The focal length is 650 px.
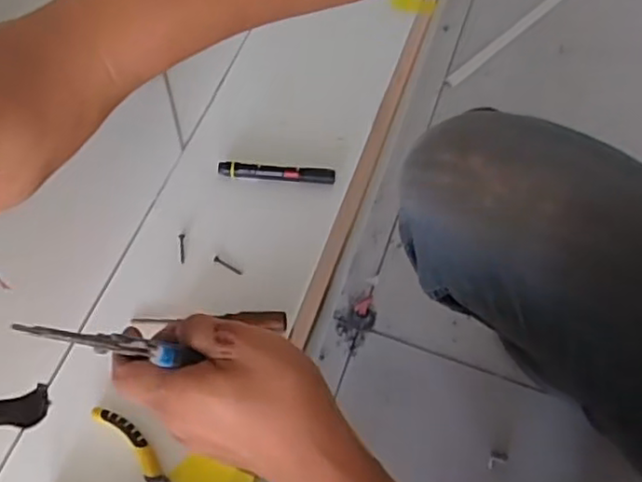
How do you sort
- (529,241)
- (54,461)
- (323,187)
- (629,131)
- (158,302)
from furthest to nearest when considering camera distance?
(629,131), (323,187), (158,302), (54,461), (529,241)

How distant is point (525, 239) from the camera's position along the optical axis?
502mm

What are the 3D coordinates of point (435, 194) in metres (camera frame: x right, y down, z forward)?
(0.089, -0.037, 0.522)

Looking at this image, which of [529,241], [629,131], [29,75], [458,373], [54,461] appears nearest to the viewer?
[29,75]

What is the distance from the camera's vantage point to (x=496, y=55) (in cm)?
100.3

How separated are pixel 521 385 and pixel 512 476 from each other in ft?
0.345

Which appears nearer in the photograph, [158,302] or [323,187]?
[158,302]

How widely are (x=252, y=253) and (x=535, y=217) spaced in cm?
29.8

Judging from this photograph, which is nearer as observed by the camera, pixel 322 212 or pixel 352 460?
pixel 352 460

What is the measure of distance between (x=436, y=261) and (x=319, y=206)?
20.5 centimetres

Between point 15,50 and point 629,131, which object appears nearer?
point 15,50

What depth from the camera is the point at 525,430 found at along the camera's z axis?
2.626 ft

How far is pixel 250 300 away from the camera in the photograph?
0.658 metres

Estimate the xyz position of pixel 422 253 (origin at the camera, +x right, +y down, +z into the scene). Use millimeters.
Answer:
(82, 9, 547)

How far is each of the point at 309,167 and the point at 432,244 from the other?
9.24 inches

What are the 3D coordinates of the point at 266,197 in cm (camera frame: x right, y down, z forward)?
(-6.1, -4.9, 72.0)

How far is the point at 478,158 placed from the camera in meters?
0.519

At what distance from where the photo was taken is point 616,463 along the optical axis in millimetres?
788

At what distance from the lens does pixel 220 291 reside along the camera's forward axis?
2.169 feet

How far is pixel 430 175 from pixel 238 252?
9.69 inches

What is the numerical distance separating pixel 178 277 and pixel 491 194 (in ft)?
1.076

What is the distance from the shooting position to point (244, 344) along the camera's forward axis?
346 millimetres

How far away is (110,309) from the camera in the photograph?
0.644 meters
